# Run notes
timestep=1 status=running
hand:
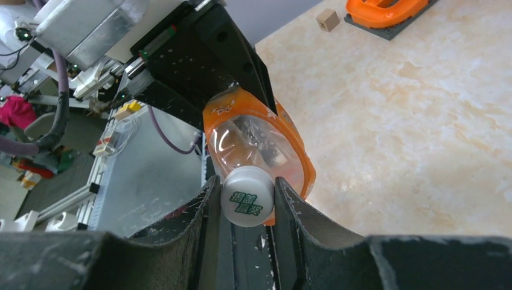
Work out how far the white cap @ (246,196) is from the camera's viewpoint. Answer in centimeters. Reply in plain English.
The white cap @ (246,196) sits 11.2 cm from the camera.

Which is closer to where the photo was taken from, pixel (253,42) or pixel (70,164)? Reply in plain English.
Between pixel (253,42) and pixel (70,164), the lens is nearest to pixel (253,42).

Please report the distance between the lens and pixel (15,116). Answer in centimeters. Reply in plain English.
Pixel (15,116) is at a depth of 228.7 cm.

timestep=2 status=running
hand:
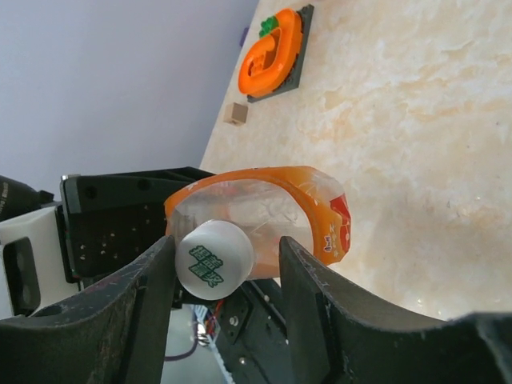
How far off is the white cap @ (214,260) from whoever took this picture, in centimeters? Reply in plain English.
The image puts the white cap @ (214,260) at a depth of 13.5 cm.

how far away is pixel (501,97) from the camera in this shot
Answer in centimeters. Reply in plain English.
Pixel (501,97) has a depth from the camera of 27.9 cm.

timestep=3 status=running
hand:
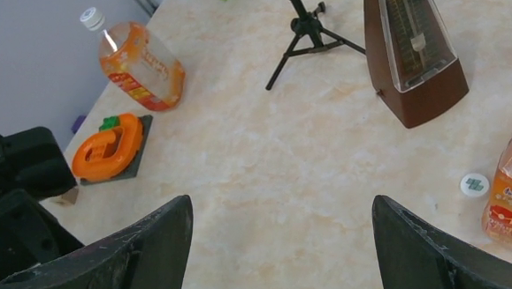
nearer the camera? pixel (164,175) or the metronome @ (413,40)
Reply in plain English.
Measured from the camera, the closer of pixel (164,175) and the metronome @ (413,40) is the metronome @ (413,40).

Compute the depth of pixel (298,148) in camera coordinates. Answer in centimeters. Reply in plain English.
From the look of it, pixel (298,148) is 54.0 cm from the camera.

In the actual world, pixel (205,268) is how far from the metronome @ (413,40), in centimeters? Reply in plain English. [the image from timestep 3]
The distance separating pixel (205,268) and the metronome @ (413,40) is roughly 38.3 cm.

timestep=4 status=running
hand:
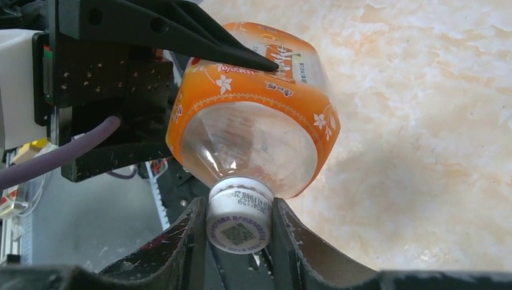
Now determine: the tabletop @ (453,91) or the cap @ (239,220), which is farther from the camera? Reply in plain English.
Looking at the tabletop @ (453,91) and the cap @ (239,220), the one further back is the tabletop.

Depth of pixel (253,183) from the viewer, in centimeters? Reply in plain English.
The distance from the camera to pixel (253,183) is 13.8 cm.

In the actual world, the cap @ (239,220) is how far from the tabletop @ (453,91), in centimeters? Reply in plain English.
The real-world distance between the cap @ (239,220) and the tabletop @ (453,91) is approximately 30.5 cm.

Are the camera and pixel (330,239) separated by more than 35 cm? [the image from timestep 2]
nope

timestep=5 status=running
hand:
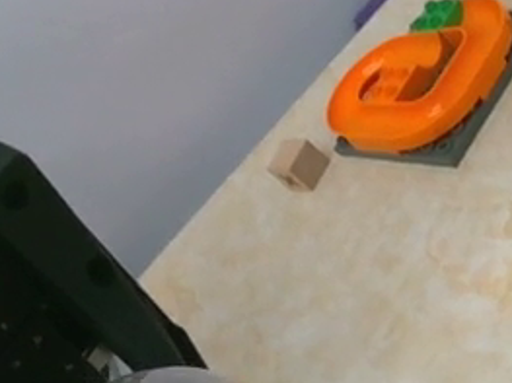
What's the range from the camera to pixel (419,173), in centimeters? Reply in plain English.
The scene depth at pixel (419,173) is 59.9 cm.

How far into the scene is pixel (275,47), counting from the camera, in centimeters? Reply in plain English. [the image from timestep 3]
The z-distance from the camera to pixel (275,47) is 67.6 cm.

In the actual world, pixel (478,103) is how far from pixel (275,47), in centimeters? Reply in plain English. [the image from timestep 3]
The straight-line distance between pixel (478,103) and pixel (275,47) is 35.2 cm.

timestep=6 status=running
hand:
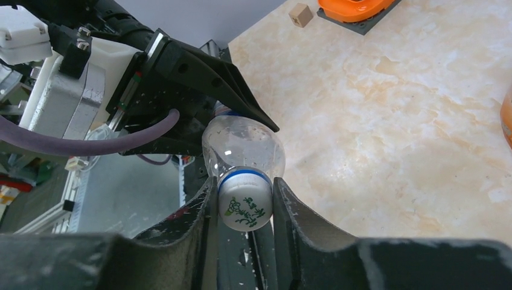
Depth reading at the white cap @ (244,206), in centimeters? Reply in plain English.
The white cap @ (244,206) sits 12.7 cm from the camera.

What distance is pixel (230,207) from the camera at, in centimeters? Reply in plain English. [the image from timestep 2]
Seen from the camera, pixel (230,207) lies at a depth of 18.1 cm.

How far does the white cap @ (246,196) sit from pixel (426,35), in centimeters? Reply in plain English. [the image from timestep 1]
Measured in 3D, the distance from pixel (426,35) to the white cap @ (246,196) is 45.6 cm.

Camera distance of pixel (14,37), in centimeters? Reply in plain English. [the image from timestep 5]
Looking through the camera, pixel (14,37) is about 74.4 cm away.

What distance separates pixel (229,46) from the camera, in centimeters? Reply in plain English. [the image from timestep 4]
The depth of pixel (229,46) is 19.9 cm.

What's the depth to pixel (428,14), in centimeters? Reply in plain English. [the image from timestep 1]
From where the picture was taken, pixel (428,14) is about 43.5 cm away.

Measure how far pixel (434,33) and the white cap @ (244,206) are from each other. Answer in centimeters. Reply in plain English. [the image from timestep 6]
A straight line from pixel (434,33) to the white cap @ (244,206) would be 40.0 cm long.

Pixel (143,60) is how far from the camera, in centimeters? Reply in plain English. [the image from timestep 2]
The camera sees pixel (143,60) at a depth of 67.2 cm.

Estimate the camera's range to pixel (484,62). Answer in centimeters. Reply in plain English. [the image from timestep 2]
Looking through the camera, pixel (484,62) is about 29.7 cm away.

